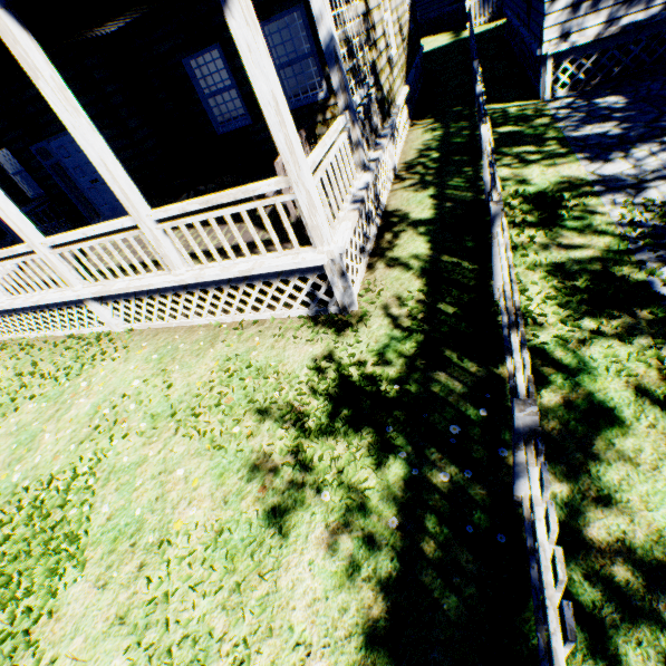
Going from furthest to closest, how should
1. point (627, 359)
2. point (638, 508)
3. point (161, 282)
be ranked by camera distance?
point (161, 282), point (627, 359), point (638, 508)

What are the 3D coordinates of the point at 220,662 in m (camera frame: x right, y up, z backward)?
(-0.86, -2.51, -2.75)

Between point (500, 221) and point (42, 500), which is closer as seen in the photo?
point (500, 221)

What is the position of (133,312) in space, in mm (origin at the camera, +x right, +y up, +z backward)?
(-3791, 382, -6705)

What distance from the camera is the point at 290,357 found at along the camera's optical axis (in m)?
5.00

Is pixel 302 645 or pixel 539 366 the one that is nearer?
pixel 302 645

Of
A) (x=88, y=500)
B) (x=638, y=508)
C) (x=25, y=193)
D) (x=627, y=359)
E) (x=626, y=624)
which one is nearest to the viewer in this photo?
(x=626, y=624)

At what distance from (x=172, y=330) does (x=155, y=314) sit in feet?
1.43

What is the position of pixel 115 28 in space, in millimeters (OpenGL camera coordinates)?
(-4717, 6596, -7567)

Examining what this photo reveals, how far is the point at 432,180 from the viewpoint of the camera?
7.67 meters

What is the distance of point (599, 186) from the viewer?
558cm

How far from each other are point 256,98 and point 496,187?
260 inches

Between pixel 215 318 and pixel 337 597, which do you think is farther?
pixel 215 318

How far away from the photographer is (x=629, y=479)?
9.11 feet

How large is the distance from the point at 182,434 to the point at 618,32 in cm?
1179

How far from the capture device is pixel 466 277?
498cm

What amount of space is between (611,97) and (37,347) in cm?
1379

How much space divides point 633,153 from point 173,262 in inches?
302

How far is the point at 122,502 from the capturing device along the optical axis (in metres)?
4.12

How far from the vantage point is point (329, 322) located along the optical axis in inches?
206

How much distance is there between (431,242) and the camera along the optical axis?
19.5 feet

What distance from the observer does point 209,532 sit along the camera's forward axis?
352 cm

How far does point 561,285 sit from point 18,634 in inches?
268
